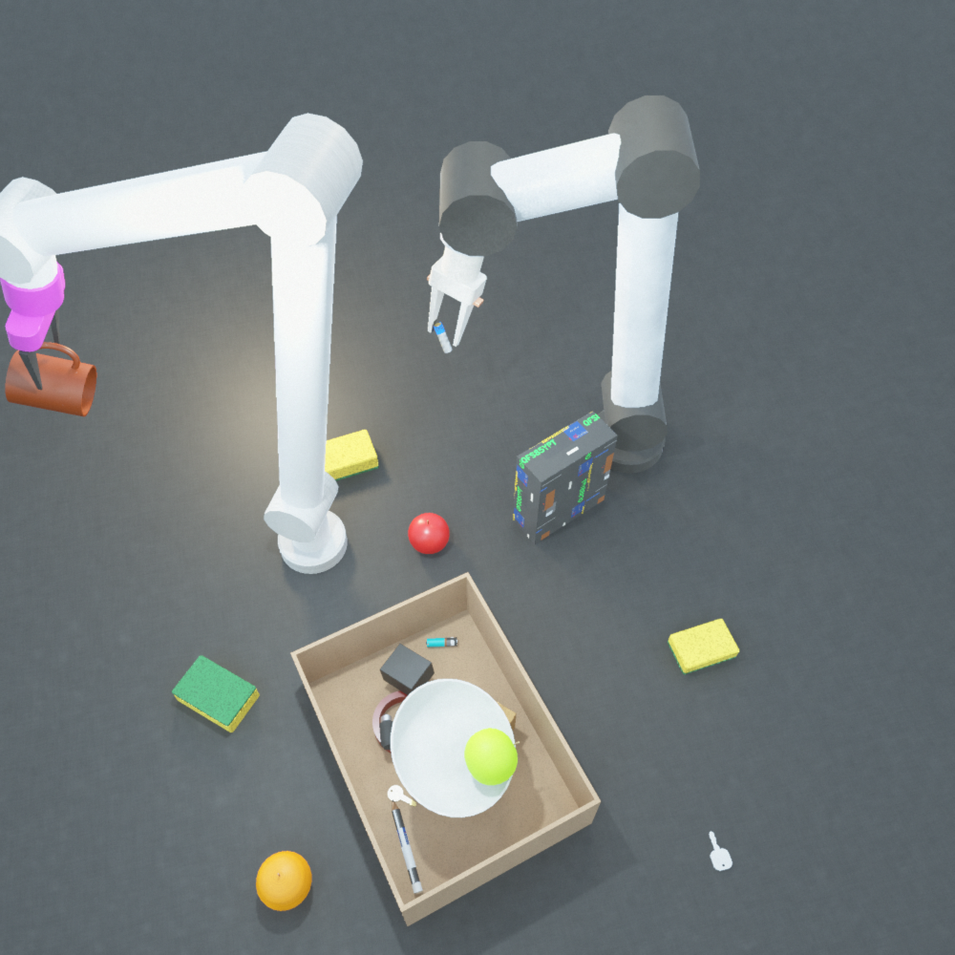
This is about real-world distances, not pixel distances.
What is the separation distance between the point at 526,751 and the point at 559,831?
15.8 centimetres

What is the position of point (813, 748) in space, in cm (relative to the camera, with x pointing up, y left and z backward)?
(-42.0, -52.1, -139.4)

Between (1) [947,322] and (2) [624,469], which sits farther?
(1) [947,322]

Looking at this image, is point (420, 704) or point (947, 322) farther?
point (947, 322)

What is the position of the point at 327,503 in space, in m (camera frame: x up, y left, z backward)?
(-0.043, 0.246, -1.473)

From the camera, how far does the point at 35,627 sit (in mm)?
1507

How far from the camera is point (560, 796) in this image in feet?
4.425

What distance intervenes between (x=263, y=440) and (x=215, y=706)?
1.776ft

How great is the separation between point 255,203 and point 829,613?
45.17 inches

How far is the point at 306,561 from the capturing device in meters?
1.540

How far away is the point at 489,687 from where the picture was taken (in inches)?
56.93

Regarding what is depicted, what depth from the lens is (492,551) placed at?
5.220 ft

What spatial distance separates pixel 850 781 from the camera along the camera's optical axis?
1365mm

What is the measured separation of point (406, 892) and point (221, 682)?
0.427 meters

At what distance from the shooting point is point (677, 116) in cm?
117.3

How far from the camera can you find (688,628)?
150.8 cm

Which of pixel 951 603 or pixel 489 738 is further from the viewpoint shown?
pixel 951 603

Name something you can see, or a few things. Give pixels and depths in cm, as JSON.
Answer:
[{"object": "mug", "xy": [54, 383], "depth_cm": 138.0}, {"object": "box", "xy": [406, 669], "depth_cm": 139.4}]
